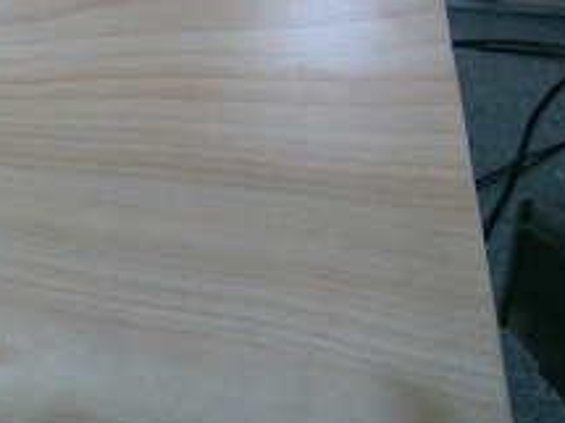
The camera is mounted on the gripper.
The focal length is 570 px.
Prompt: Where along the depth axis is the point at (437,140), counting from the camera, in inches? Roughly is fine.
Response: 6 inches.

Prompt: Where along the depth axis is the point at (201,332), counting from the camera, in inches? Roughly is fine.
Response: 5 inches.

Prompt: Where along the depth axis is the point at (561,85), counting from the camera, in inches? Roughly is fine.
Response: 46 inches.

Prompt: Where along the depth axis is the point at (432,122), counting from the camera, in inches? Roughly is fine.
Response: 6 inches.

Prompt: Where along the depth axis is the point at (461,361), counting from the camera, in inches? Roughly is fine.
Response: 5 inches.

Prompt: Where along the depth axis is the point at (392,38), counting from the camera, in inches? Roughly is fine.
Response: 7 inches.

